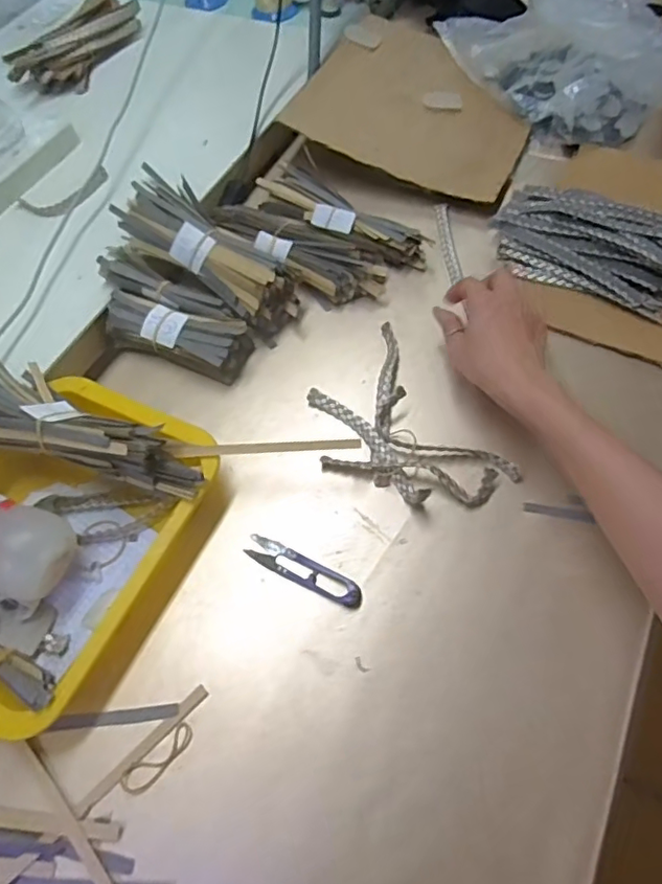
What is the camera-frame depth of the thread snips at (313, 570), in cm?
47.4
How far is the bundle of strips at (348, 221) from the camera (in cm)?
65.5
